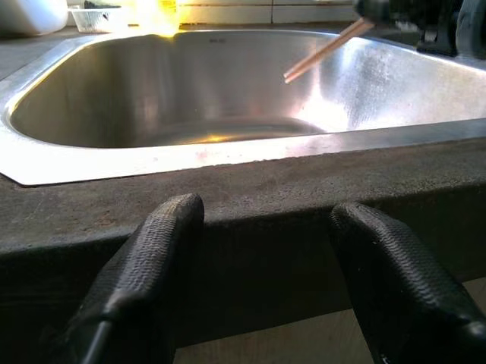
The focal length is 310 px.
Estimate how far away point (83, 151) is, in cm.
15.1
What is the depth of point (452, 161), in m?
0.148
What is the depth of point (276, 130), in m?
0.631
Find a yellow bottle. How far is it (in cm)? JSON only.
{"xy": [157, 15], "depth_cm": 51.9}
